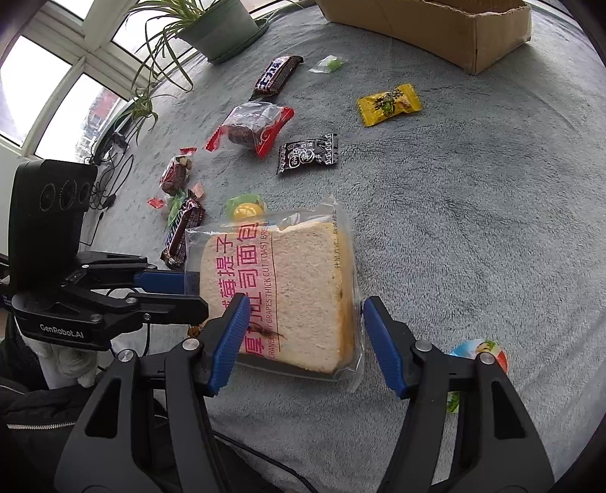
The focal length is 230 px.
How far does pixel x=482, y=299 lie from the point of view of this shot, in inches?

3.8 inches or so.

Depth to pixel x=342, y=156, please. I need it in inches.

It's about 6.3 inches away.

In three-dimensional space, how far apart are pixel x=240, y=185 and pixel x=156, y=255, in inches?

Somewhere around 5.8 inches.

